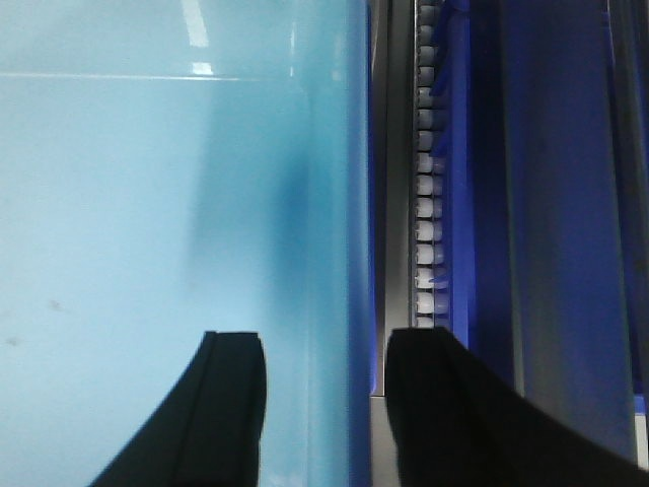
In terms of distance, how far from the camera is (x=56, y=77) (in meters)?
0.221

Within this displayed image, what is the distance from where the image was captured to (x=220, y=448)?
0.073 meters

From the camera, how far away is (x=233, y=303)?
19.5cm

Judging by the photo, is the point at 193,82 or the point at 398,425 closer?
the point at 398,425

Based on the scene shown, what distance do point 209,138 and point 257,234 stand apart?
1.70 inches

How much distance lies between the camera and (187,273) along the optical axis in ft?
0.634

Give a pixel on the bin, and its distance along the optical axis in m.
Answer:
[152,202], 0.197 m

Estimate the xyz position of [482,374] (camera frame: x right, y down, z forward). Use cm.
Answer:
(2.7, 2.6, 8.8)

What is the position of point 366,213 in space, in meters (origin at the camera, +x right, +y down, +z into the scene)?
(0.013, -0.004, 0.155)

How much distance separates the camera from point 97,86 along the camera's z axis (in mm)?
215

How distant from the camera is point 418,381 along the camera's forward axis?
88mm

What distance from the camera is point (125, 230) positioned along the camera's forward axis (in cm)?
19.6

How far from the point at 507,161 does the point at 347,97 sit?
0.069 metres

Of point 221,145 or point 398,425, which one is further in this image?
point 221,145

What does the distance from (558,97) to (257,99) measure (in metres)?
0.119

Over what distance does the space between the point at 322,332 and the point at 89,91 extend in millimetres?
142

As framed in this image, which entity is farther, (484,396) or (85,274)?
(85,274)

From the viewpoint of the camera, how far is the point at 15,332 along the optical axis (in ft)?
0.643
